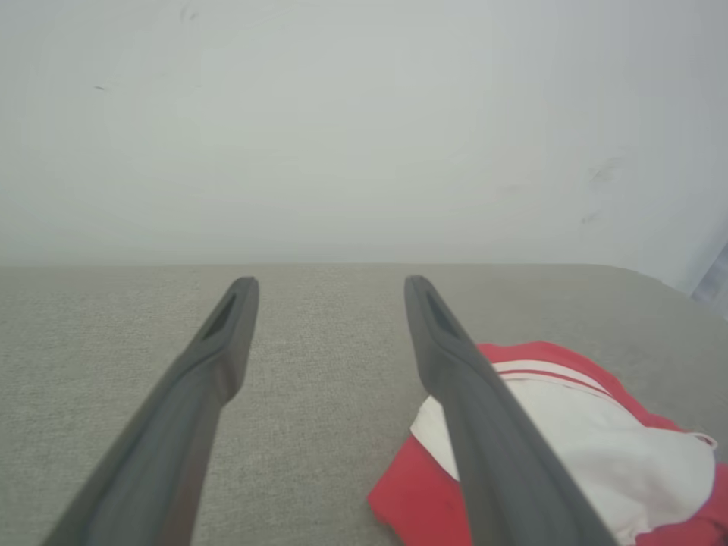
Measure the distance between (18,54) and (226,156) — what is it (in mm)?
252

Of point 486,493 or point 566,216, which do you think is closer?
point 486,493

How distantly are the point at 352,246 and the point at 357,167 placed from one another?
0.447ft

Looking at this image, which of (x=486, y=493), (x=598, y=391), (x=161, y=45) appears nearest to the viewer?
(x=486, y=493)

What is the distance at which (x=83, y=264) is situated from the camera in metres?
0.515

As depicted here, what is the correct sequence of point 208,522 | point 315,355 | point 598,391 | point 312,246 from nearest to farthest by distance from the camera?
point 208,522 < point 598,391 < point 315,355 < point 312,246

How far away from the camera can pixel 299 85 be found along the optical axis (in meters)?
0.482

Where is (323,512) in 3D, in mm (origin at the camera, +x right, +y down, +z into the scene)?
(-22, 130, 203)

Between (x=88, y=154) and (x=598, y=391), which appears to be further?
(x=88, y=154)

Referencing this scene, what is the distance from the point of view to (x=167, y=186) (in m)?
0.497

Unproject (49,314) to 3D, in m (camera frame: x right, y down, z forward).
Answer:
(-0.265, 0.035, 0.293)

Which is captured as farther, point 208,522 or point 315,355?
point 315,355

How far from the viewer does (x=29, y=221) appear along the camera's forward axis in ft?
1.527

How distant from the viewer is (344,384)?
0.279 metres

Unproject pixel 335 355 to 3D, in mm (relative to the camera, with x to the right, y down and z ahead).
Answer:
(-24, 67, 305)

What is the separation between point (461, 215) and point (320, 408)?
1.634 feet

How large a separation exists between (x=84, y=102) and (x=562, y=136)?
2.367 ft

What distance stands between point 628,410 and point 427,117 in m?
0.462

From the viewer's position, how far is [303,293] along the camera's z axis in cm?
38.0

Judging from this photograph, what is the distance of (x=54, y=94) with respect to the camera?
1.326 ft

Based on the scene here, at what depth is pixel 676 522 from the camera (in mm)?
177

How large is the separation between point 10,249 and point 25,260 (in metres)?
0.024

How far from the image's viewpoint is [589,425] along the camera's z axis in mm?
203
